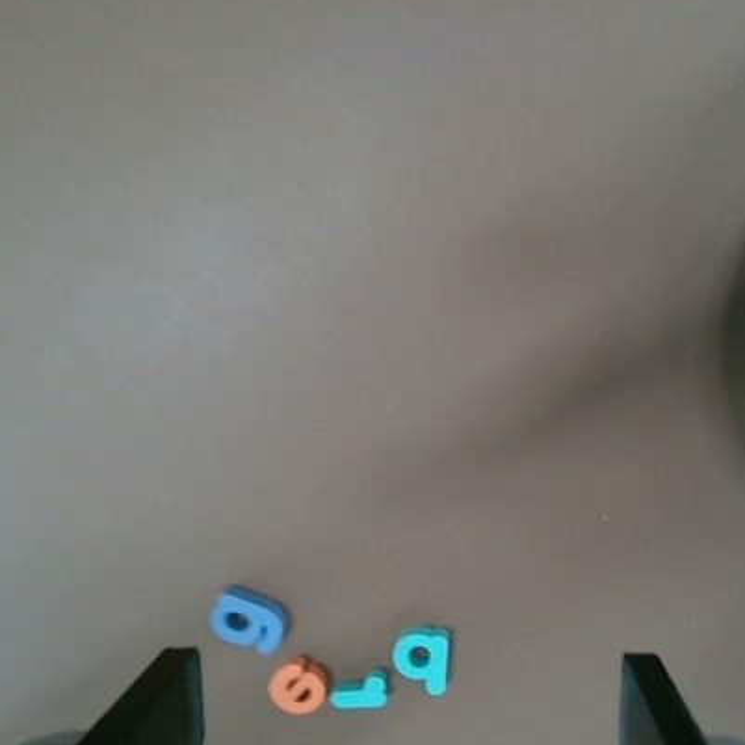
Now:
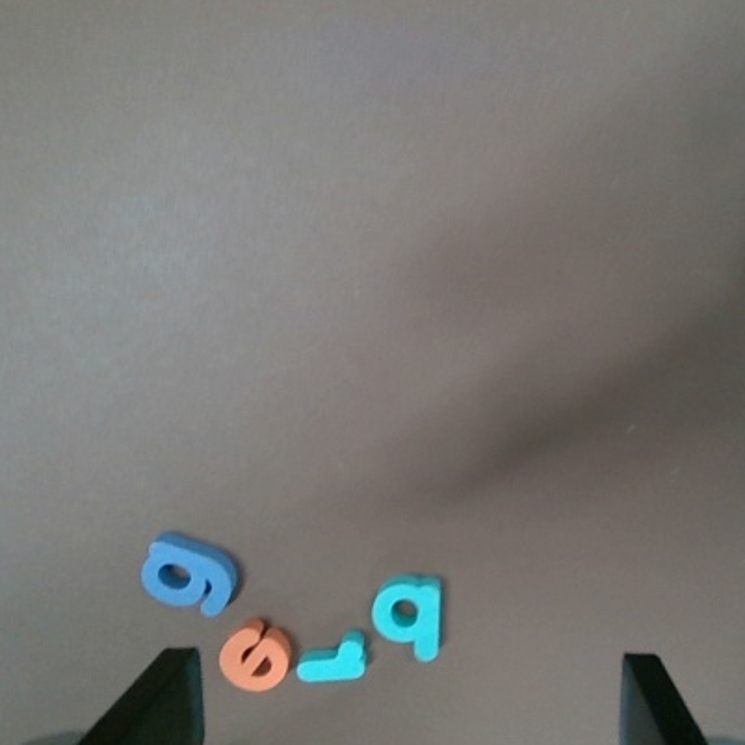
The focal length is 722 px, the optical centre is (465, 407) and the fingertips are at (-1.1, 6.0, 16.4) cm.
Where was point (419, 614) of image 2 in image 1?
[430, 658]
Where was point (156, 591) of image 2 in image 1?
[222, 632]
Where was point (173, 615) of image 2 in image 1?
[233, 651]
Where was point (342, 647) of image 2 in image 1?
[368, 681]
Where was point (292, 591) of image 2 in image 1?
[329, 634]
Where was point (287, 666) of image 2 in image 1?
[323, 694]
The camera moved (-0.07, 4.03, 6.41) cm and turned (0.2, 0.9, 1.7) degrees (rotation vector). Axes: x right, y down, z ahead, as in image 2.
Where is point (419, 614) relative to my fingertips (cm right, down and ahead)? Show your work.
Match in image 1: (430, 658)
Lens distortion: small
Corrected for the turn = (430, 658) rotated by (-0.2, -0.9, -1.7) degrees = (426, 662)
Parallax in y = 662 - 614 = 48 px
Pixels from centre = 662 - 407 = 255 px
Depth = (focal length × move down - pixels from centre × move ahead) / parallax = (722 × 4.03 - 255 × 6.41) / 48 = (2909.66 - 1634.55) / 48 = 1275.11 / 48 = 26.6 cm
Right of the camera = (x - centre x) × depth / focal length = (419 - 465) × 26.6 / 722 = -1.7 cm
Down from the camera = (y - centre y) × depth / focal length = (614 - 407) × 26.6 / 722 = 7.6 cm
From the fingertips = (right, down, depth) - fingertips = (-1.7, 7.6, 26.6) - (-1.1, 6.0, 16.4) = (-0.6, 1.6, 10.2) cm
Between the fingers? no
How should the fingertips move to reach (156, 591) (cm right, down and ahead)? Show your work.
Match in image 1: (222, 632)
Lens distortion: small
Corrected for the turn = (222, 632) rotated by (-0.2, -0.9, -1.7) degrees = (216, 643)
Parallax in x = 216 - 156 = 60 px
Pixels from centre = 216 - 465 = -249 px
Depth = (focal length × move right - pixels from centre × move ahead) / parallax = (722 × (-0.07) - (-249) × 6.41) / 60 = (-50.54 - (-1596.09)) / 60 = 1545.55 / 60 = 25.8 cm
Right of the camera = (x - centre x) × depth / focal length = (156 - 465) × 25.8 / 722 = -11.0 cm
Down from the camera = (y - centre y) × depth / focal length = (591 - 407) × 25.8 / 722 = 6.6 cm
From the fingertips = (right, down, depth) - fingertips = (-11.0, 6.6, 25.8) - (-1.1, 6.0, 16.4) = (-9.9, 0.6, 9.4) cm
Between the fingers? no
